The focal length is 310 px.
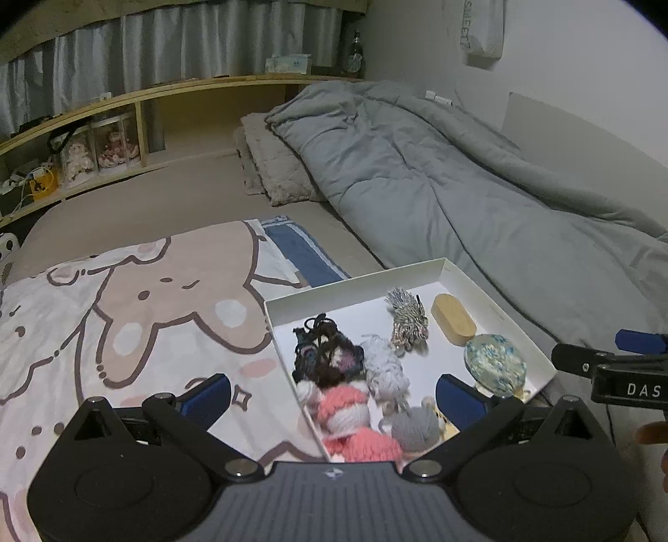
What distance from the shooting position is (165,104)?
0.942 metres

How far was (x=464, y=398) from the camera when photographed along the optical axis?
0.364 feet

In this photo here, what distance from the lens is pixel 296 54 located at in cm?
94.2

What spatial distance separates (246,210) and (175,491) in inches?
30.56

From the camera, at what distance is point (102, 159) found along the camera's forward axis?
821 mm

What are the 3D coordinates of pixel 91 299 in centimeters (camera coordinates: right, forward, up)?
(-42.9, 43.0, 0.9)

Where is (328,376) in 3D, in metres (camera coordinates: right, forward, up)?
(-0.005, 0.335, -0.079)

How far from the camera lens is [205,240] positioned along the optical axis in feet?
1.871

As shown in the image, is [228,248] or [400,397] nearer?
[400,397]

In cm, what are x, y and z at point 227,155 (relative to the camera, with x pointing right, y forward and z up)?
(-38.1, 98.8, 53.7)

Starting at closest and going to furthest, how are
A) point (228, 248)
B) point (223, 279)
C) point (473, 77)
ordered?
point (223, 279) < point (228, 248) < point (473, 77)

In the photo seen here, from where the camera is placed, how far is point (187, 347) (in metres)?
0.393

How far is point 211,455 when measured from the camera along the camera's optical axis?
6.3cm

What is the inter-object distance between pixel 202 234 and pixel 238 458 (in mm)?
604

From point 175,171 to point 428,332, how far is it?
0.937 m

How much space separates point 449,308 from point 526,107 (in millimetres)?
774

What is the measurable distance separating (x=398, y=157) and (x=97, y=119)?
3.414 ft

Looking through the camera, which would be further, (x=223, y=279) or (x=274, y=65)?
(x=274, y=65)

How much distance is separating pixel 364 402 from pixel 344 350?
6.8 cm

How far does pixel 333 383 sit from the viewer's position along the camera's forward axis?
1.113 feet

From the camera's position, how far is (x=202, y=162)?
0.935 m

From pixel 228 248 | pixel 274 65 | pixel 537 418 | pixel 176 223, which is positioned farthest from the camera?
pixel 274 65

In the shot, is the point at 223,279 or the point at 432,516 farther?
the point at 223,279
